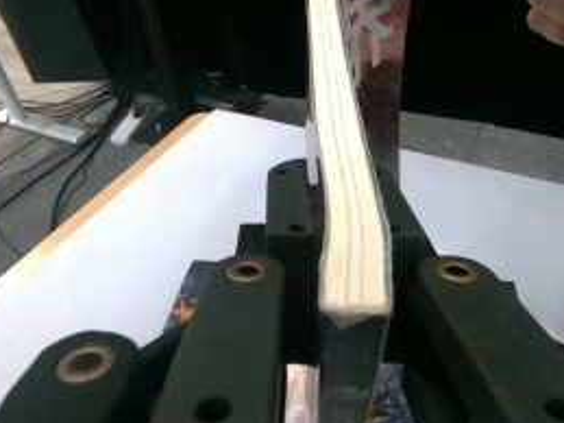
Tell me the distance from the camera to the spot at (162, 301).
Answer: 0.411 meters
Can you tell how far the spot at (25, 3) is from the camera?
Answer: 1.723 meters
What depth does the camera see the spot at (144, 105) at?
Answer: 1.973 meters
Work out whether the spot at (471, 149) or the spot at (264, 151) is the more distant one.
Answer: the spot at (471, 149)
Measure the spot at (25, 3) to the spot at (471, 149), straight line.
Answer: 1.676 meters
